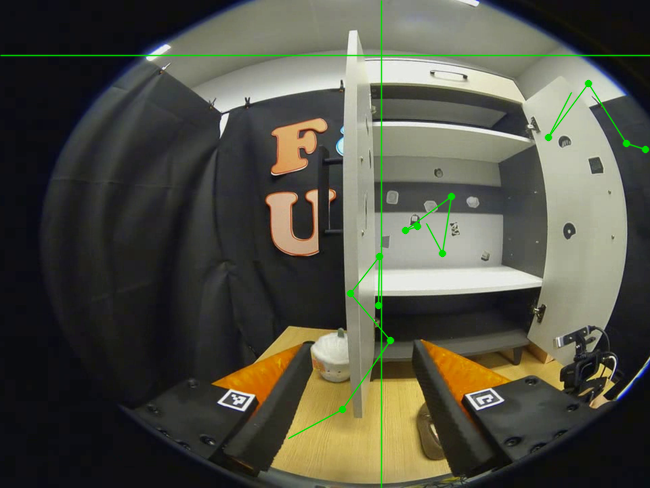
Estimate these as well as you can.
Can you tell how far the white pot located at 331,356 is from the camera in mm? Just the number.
534
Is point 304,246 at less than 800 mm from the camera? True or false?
False
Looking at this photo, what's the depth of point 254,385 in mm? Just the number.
93
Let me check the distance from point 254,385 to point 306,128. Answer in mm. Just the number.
1239
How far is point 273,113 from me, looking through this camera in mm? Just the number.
1090
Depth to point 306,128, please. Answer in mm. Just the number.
1034
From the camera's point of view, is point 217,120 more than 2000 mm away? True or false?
False
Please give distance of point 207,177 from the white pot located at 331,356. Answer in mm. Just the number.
1120
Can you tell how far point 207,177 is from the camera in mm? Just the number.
1019
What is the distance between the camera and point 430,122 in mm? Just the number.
685
